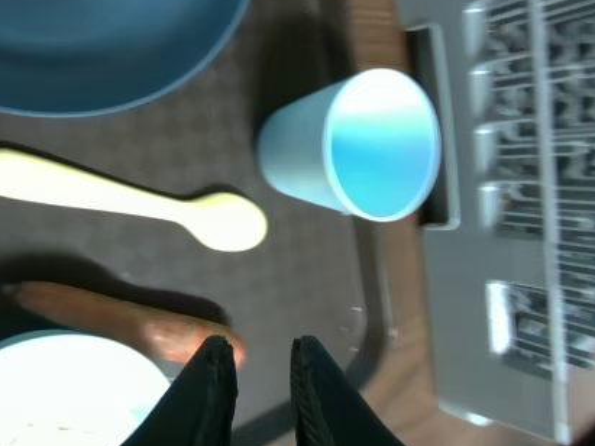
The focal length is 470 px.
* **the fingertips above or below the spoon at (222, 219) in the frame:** Below.
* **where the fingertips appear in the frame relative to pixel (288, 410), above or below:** Above.
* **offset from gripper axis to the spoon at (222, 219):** 2 cm left, then 6 cm down.
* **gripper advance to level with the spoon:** 17 cm.
